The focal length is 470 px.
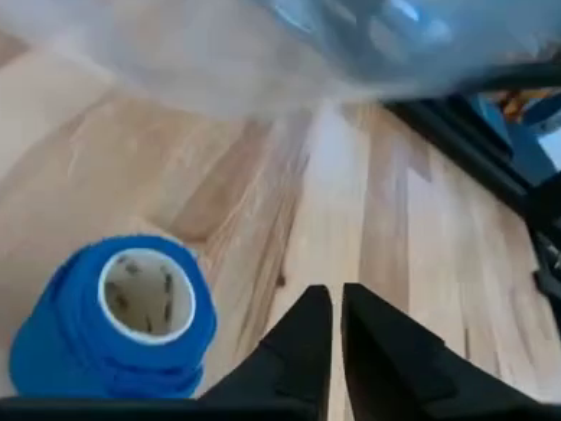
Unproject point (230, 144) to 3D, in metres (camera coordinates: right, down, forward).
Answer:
(-0.032, -0.041, 0.295)

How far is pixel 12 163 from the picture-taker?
19.7 centimetres

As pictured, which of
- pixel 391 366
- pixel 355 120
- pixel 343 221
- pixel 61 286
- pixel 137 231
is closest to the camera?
pixel 391 366

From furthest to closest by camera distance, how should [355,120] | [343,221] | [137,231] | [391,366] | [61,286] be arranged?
[355,120] → [343,221] → [137,231] → [61,286] → [391,366]

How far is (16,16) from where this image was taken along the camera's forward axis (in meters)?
0.24

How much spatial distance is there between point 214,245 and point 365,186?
166 millimetres

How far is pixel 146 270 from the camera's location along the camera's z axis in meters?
0.15

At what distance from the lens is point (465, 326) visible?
332mm

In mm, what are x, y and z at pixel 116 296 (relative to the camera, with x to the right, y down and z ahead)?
(-51, 27, 145)

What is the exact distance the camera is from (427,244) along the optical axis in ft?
1.21

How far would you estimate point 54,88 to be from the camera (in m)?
0.23

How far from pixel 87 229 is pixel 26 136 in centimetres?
5.2

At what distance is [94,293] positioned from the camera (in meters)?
0.13

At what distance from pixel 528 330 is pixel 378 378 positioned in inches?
14.71

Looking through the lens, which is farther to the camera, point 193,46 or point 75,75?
point 193,46

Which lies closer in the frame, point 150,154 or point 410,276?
point 150,154

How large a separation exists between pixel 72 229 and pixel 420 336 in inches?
6.49

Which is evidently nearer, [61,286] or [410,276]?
[61,286]

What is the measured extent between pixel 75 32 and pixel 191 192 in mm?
115

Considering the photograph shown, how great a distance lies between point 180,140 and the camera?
26.9 cm

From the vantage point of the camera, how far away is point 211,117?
11.77 inches

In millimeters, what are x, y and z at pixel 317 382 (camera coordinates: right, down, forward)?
(5, 23, 62)

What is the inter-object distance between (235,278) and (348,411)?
0.280 ft
